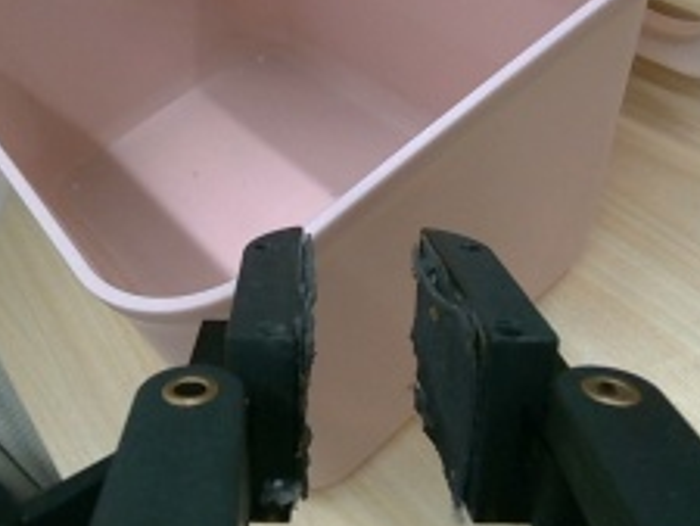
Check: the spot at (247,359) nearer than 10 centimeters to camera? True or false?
True.

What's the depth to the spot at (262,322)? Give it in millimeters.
Around 76 millimeters.

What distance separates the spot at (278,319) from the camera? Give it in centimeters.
Around 7.6 centimeters.

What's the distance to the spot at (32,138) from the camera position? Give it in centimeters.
Around 29.6 centimeters.

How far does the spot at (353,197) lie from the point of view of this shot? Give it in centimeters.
Around 10.6 centimeters.

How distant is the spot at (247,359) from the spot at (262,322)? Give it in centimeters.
Around 0.5 centimeters.

